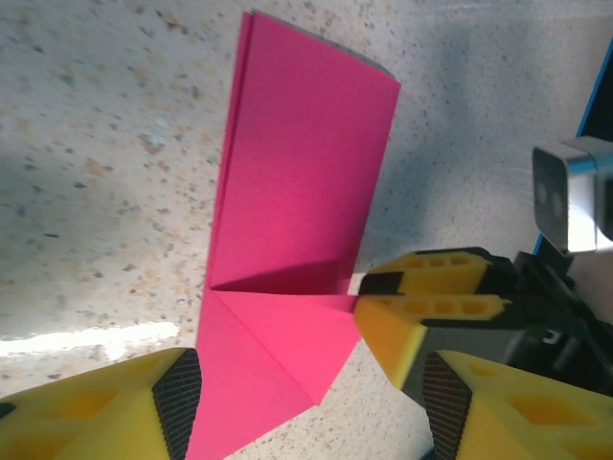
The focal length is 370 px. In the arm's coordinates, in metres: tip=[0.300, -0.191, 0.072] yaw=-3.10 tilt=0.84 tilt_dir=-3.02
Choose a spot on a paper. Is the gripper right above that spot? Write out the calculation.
Paper: at (309, 119)
Going straight down, the gripper lands at: (181, 278)
Offset right in the picture ≈ 0.065 m
Offset up in the picture ≈ 0.048 m
Picture right, in the arm's axes = (cos(yaw), sin(yaw)) = (cos(-3.10), sin(-3.10)) = (-0.999, -0.042)
Picture up, in the arm's axes = (-sin(yaw), cos(yaw)) = (0.042, -0.999)
Move = offset right × picture right + offset up × picture up = 0.065 × (-0.999, -0.042) + 0.048 × (0.042, -0.999) = (-0.063, -0.051) m
Target = tip + move = (0.300, -0.191) + (-0.063, -0.051) = (0.237, -0.242) m
Length of the move = √((-0.063)² + (-0.051)²) = 0.081 m
Lined up (within 0.02 m)? 0.081 ≥ 0.02, so no
